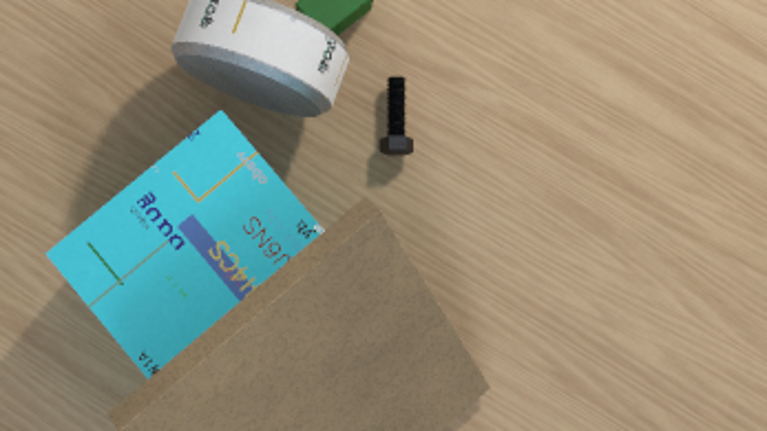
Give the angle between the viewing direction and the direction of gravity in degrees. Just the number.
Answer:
9
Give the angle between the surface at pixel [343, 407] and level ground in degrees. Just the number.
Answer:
50
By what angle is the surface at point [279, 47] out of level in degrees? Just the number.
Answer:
16
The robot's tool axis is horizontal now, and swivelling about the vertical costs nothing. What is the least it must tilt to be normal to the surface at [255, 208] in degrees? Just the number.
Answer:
90
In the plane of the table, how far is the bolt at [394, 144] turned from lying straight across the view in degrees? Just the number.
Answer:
90
